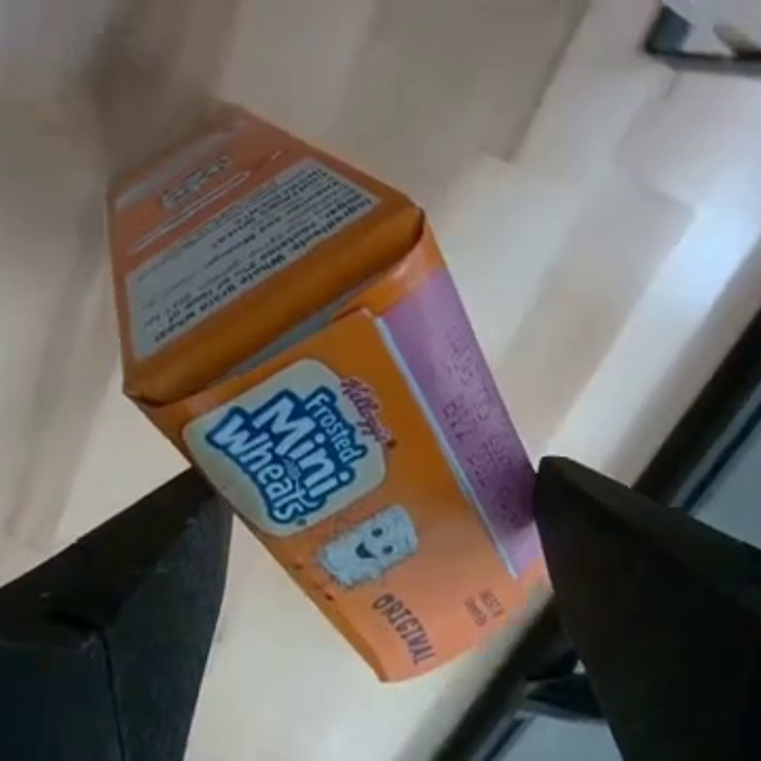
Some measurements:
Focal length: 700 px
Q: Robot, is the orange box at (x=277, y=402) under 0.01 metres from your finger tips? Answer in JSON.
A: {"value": false}
